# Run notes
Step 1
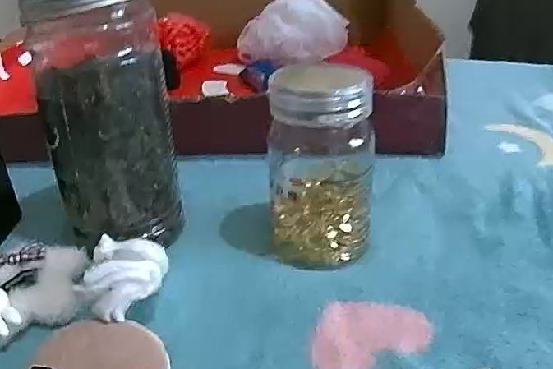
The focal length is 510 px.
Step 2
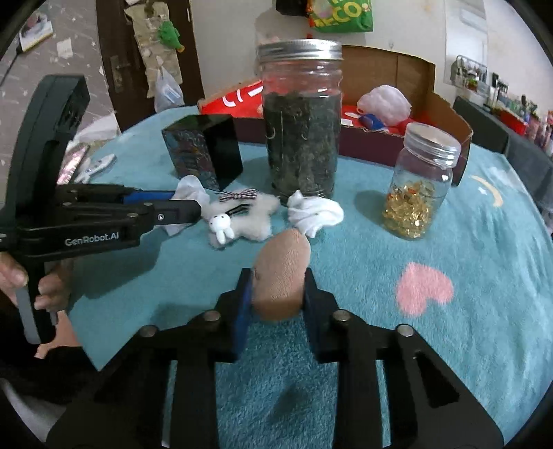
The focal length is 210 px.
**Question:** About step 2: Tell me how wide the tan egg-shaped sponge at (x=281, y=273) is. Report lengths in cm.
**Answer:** 2.8

